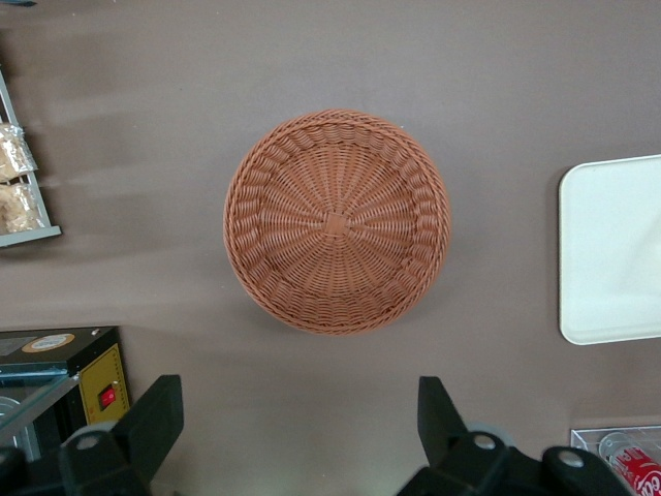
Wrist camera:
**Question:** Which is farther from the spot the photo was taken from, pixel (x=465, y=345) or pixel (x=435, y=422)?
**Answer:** Pixel (x=465, y=345)

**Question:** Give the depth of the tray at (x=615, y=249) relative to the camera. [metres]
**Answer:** 0.567 m

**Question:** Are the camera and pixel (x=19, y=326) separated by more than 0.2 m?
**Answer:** Yes

